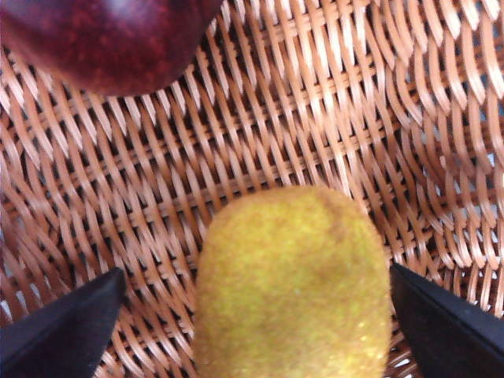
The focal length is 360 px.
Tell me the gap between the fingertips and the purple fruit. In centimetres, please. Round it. 8 centimeters
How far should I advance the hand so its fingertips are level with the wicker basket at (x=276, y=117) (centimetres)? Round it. 3 centimeters
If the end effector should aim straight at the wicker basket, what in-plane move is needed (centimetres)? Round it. 1 centimeter right and 5 centimeters up
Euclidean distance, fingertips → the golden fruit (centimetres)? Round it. 4 centimeters
